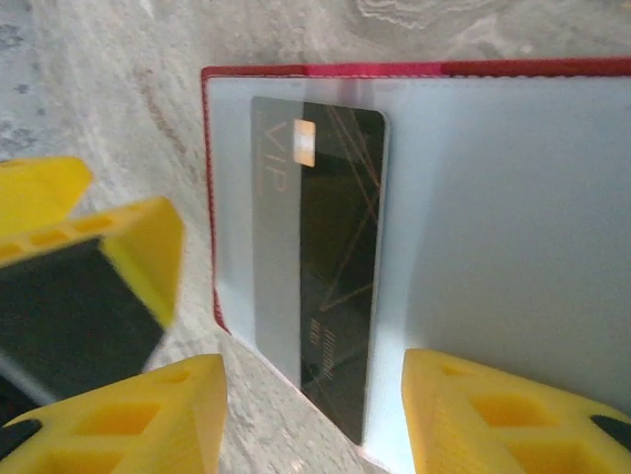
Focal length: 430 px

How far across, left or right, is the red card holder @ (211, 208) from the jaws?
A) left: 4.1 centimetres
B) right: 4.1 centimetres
A)
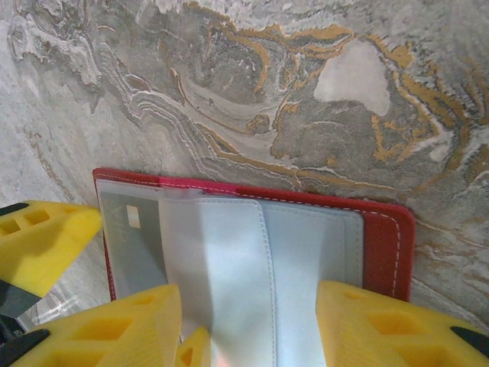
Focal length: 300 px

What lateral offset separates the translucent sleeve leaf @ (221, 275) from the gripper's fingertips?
Left: 1.1 centimetres.
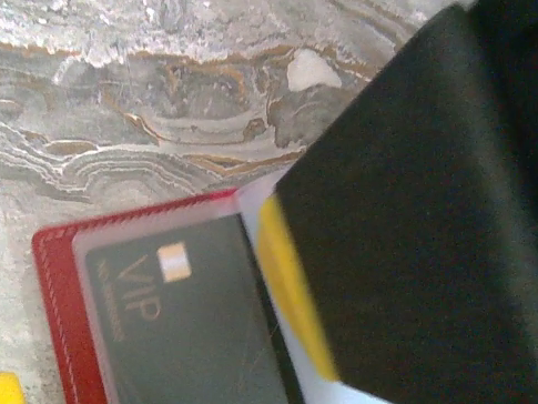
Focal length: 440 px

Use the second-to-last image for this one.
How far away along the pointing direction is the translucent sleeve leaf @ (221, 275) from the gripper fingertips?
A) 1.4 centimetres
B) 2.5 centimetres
B)
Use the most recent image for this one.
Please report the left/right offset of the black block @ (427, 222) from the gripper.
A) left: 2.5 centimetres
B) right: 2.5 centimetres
B)
